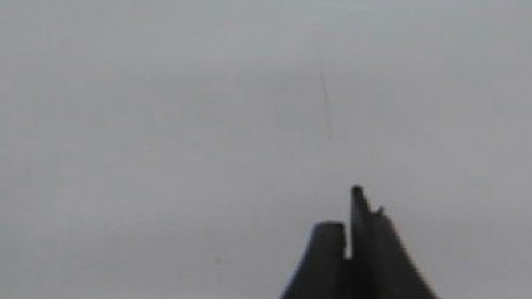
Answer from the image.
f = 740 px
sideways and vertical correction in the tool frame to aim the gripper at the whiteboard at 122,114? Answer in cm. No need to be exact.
left 10 cm / down 5 cm
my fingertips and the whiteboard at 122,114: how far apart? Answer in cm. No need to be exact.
approx. 22 cm
